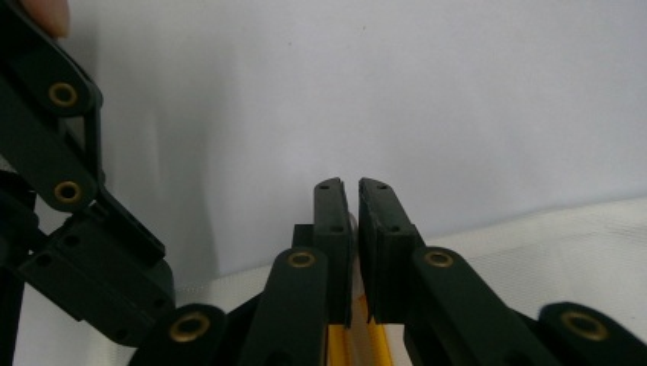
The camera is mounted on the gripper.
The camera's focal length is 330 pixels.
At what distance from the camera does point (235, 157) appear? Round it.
Around 13 cm
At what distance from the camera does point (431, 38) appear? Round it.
Around 15 cm
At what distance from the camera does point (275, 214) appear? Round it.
Around 12 cm
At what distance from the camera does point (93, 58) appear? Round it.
Around 15 cm
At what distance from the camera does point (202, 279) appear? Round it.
Around 11 cm
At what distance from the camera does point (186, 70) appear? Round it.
Around 15 cm
